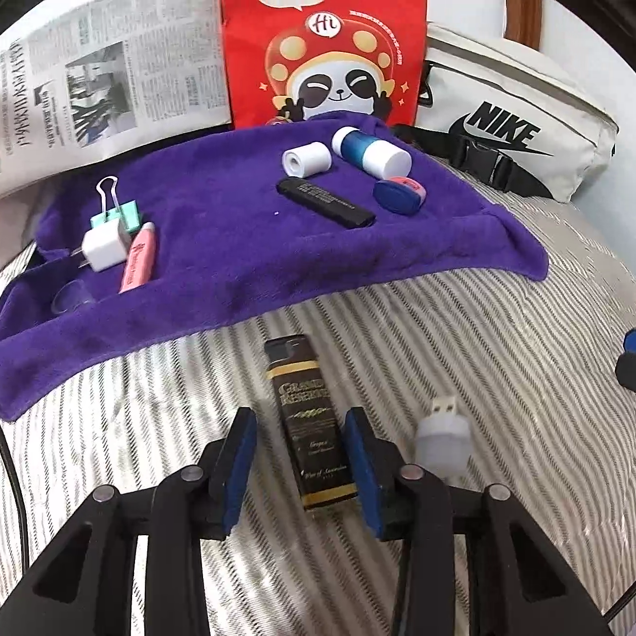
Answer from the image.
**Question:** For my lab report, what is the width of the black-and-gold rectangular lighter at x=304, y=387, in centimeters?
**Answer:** 2.1cm

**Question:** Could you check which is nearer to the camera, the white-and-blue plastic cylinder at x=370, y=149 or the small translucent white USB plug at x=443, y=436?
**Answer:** That would be the small translucent white USB plug.

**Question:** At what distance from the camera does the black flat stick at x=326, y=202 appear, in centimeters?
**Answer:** The camera is 19.3cm from the black flat stick at x=326, y=202.

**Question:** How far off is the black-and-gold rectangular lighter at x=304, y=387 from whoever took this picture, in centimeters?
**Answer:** Approximately 12.3cm.

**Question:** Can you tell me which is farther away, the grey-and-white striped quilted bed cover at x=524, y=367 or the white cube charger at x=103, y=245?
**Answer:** The white cube charger is deeper.

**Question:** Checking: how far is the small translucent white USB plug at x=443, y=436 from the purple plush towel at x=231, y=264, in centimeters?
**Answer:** About 11.3cm apart.

